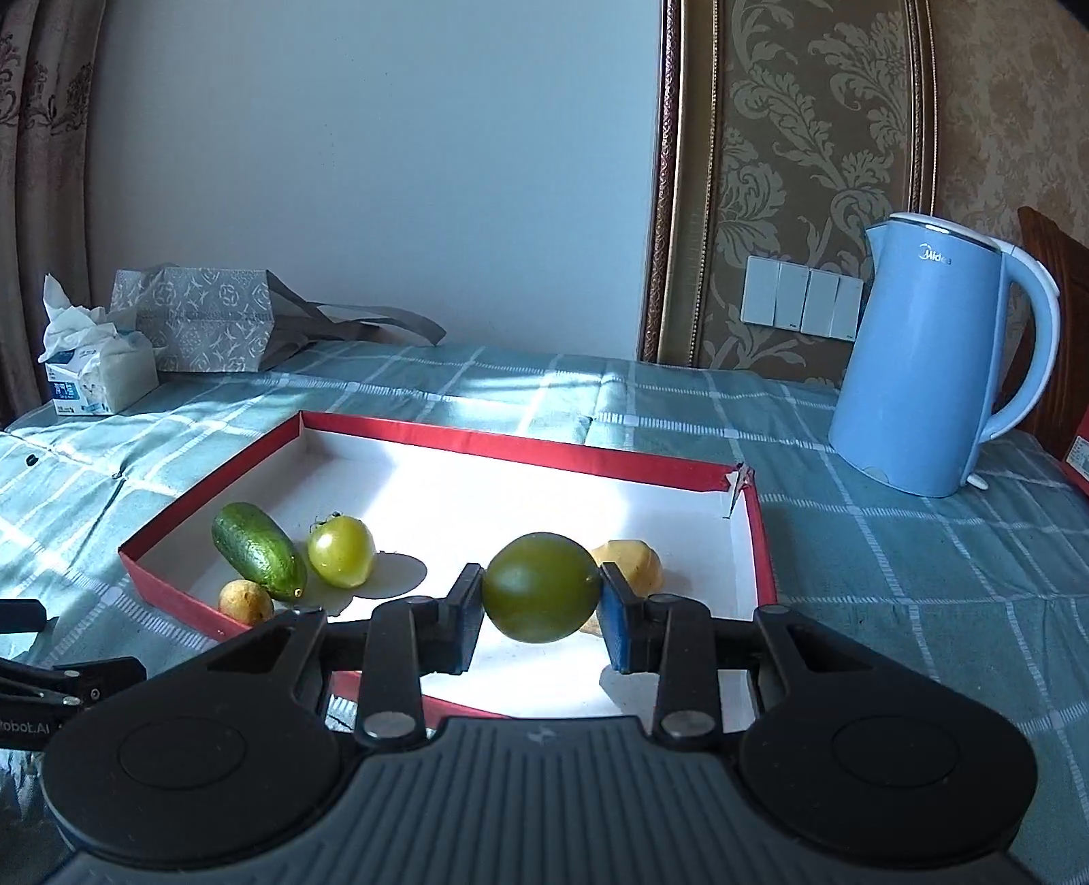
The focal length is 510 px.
Would the round green tomato at (542,585) take up less of the picture if it were relocated to the blue kettle's position?
yes
Numbering them 1 and 2 from the left in this photo, which gets number 1, the round green tomato at (542,585) or the blue kettle?
the round green tomato
To widen the gap between the round green tomato at (542,585) and the blue kettle, which way in the picture should the round green tomato at (542,585) be slid, right or left?
left
If the camera's far clipping plane were pulled steadily inward, which of the blue kettle or the round green tomato at (542,585) would get clipped first?
the blue kettle
Measuring in pixels up from the bottom edge of the photo, is the blue kettle at a greater height than the round green tomato at (542,585)?
yes
